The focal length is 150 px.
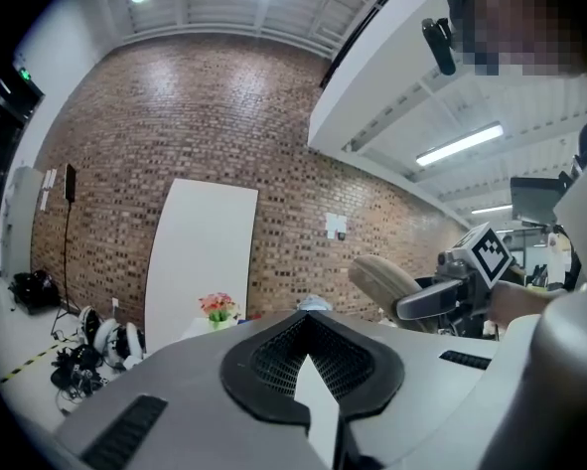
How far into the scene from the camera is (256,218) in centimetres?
151.0

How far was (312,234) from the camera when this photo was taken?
166.6 cm

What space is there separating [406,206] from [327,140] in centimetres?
179.3

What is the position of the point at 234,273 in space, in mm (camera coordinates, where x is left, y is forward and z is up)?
(498, 1210, -326)

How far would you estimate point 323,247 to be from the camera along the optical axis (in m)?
1.69

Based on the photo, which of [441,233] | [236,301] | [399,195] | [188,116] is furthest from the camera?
[441,233]

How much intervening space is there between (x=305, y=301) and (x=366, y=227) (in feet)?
4.07

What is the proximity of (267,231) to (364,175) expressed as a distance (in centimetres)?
157.5

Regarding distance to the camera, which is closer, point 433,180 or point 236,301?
point 236,301

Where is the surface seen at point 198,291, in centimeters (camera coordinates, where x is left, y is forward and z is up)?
(79.1, 108.9, -46.2)

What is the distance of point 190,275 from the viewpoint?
3.609 feet

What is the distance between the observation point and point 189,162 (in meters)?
1.34

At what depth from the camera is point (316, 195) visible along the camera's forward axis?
1.71 m

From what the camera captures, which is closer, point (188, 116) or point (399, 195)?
point (188, 116)

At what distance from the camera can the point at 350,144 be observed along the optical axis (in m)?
1.89

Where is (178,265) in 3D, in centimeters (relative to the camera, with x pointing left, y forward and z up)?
(96.8, 108.4, -25.3)

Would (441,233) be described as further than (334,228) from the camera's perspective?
Yes

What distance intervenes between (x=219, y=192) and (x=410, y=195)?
3.02 metres

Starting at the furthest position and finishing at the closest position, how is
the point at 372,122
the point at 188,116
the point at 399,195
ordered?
the point at 399,195 > the point at 372,122 > the point at 188,116

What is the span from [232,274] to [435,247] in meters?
3.75

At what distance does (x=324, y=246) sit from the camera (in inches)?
66.72

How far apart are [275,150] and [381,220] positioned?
5.660ft

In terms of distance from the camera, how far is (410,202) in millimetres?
2241
